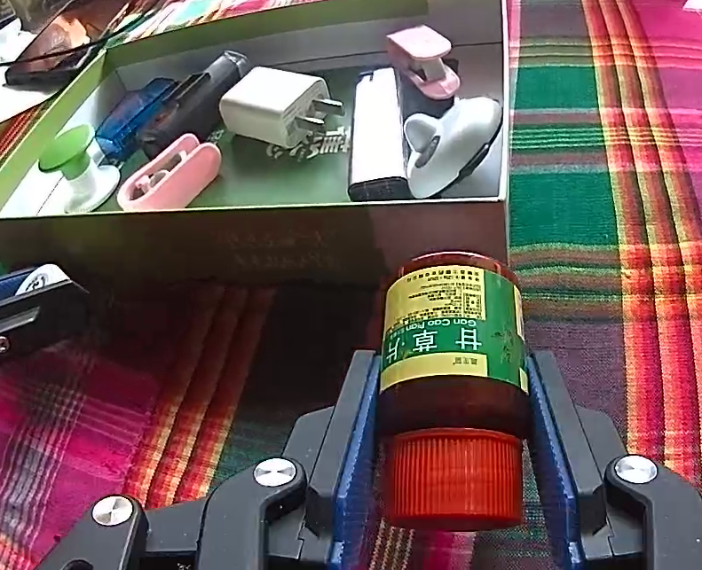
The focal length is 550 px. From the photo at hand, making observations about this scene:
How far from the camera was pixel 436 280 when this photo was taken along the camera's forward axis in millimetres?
114

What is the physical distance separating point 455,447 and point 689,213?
0.421ft

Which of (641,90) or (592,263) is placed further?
(641,90)

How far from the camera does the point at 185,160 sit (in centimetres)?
21.9

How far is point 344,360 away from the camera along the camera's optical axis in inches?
6.53

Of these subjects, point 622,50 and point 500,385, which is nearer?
point 500,385

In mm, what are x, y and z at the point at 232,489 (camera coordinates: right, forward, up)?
(-19, 81, -32)

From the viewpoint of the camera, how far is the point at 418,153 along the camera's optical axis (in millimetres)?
187

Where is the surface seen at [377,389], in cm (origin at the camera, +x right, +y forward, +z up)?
(0.5, 11.1, -2.2)

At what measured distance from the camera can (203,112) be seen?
0.250 m

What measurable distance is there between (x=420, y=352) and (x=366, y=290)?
0.241ft

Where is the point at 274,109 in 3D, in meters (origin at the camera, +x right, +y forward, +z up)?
(-0.034, 0.221, 0.073)

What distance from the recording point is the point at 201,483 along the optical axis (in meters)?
0.153

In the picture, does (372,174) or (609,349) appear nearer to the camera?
(609,349)

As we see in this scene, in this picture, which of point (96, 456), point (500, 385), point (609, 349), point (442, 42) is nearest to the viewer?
point (500, 385)

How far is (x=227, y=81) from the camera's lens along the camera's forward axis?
256 mm

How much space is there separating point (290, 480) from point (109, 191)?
212mm

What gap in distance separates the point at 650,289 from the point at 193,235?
0.148 meters

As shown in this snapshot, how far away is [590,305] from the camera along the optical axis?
15.3 centimetres

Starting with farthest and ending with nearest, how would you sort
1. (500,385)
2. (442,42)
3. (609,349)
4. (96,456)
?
(442,42) → (96,456) → (609,349) → (500,385)

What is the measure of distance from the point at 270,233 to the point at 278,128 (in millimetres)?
76

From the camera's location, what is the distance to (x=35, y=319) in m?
0.155

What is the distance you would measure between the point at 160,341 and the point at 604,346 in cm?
14.9
